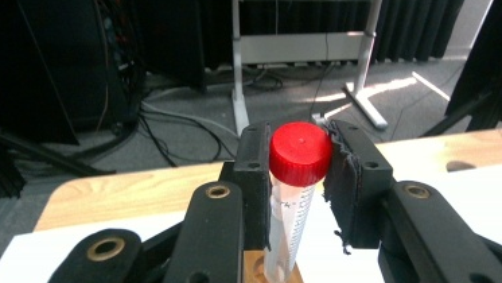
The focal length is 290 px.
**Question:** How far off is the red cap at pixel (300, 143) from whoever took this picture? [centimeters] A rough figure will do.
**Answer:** 9 cm or so.

